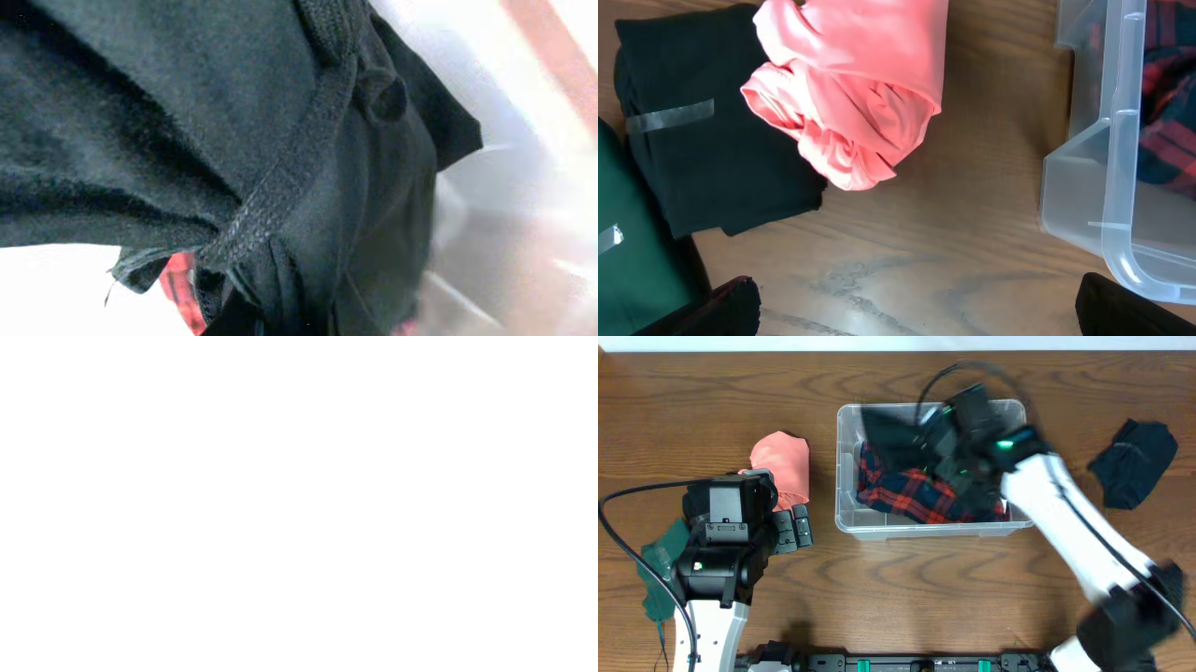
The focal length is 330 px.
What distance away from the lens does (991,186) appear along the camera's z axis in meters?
0.289

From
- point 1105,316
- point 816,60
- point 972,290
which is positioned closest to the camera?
point 1105,316

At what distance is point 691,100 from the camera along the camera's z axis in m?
0.258

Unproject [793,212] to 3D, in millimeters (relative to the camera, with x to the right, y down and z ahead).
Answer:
(-83, 36, 271)

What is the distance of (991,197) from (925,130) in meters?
0.083

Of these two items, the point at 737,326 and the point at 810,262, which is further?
the point at 810,262

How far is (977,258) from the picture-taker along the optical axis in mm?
282

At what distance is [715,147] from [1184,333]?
27.8cm

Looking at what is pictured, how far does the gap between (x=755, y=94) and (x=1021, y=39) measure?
0.770 ft

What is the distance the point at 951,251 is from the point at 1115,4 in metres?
0.206

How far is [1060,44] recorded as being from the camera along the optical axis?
30.3 cm

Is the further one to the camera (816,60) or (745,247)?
(745,247)

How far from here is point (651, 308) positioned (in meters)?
0.248

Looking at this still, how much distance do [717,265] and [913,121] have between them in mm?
205

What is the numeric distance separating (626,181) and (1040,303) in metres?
0.340

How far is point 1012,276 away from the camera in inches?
11.01

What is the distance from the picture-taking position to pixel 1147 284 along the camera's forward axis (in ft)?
0.502

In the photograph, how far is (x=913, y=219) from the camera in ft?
0.942

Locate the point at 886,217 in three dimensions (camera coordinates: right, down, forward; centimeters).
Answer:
(-0.9, 4.3, 28.8)

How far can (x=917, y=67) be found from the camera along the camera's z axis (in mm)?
260

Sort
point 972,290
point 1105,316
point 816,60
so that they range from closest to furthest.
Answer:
1. point 1105,316
2. point 816,60
3. point 972,290

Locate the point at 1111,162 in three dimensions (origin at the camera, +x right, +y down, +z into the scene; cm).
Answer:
(10.6, -0.3, 16.0)

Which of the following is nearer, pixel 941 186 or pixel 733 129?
pixel 733 129
